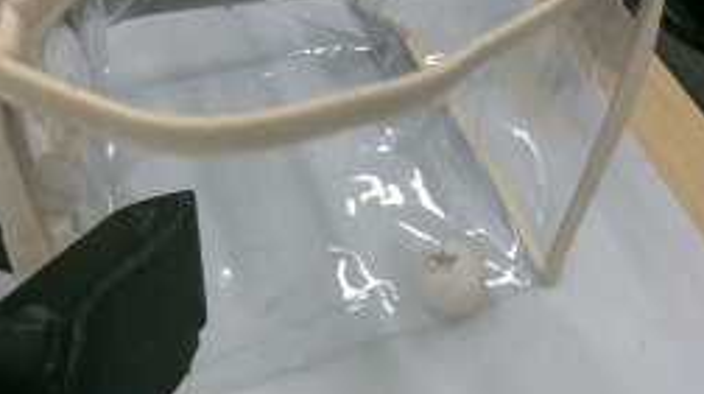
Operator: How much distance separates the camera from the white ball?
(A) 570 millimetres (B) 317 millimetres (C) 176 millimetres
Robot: B
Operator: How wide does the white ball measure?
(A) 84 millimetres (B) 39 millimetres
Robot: B
